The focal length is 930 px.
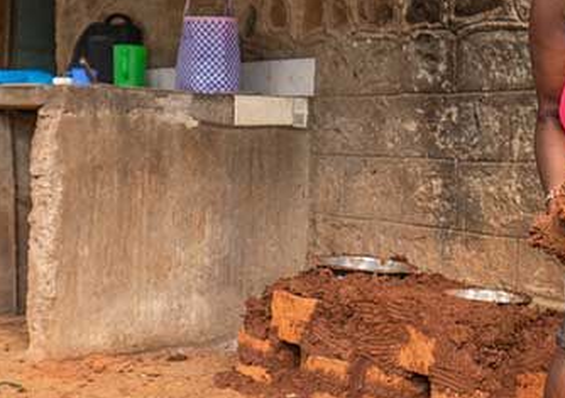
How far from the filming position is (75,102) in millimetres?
4072

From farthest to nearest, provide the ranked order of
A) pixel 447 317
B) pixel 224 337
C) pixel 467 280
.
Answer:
pixel 224 337
pixel 467 280
pixel 447 317

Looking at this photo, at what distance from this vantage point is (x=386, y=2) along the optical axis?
433 centimetres

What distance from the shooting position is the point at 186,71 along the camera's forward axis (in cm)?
481

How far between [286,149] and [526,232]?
1477 mm

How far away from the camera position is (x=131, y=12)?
619 cm

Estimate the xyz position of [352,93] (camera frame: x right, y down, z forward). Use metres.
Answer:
(0.34, -0.50, 4.49)

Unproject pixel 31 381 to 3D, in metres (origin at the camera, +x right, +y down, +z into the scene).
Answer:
(-0.99, 0.73, 3.93)

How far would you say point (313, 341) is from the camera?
12.0 feet

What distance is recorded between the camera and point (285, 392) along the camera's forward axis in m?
3.74

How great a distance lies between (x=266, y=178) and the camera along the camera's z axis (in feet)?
15.2

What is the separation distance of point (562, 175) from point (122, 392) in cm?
227

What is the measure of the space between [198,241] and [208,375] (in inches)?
26.4

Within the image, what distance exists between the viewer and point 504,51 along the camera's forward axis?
372cm

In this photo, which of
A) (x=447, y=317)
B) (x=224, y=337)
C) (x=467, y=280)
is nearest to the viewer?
(x=447, y=317)

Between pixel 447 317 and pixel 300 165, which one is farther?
pixel 300 165

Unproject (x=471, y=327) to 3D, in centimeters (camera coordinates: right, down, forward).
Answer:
(64, 44, 312)

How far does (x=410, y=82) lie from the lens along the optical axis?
164 inches

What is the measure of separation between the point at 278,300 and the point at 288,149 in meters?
1.08

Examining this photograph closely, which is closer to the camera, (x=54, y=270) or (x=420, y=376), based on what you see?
(x=420, y=376)

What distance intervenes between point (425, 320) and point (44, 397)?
1514mm

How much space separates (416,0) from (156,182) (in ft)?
4.68

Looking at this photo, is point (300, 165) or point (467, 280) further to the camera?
point (300, 165)
